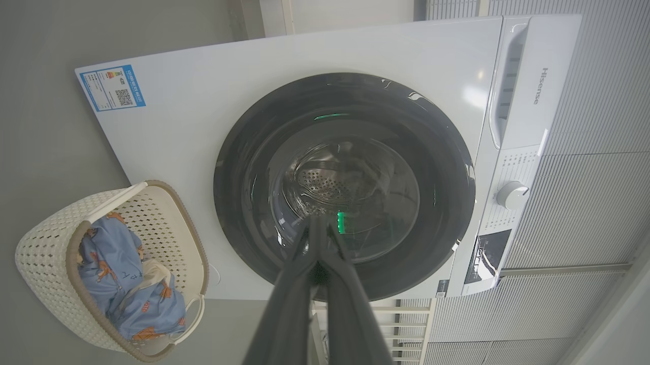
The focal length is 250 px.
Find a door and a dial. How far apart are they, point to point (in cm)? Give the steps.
Door: at (244, 152), depth ≈ 43.4 cm
Dial: at (512, 194), depth ≈ 46.8 cm
Difference across the image ≈ 50.3 cm
Depth difference = 46.8 − 43.4 = 3.4 cm
Distance = √(difference across the image² + depth difference²) = √(50.3² + 3.4²) = 50.4 cm
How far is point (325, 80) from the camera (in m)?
0.373
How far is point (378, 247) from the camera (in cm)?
55.5
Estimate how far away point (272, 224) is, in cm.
53.3
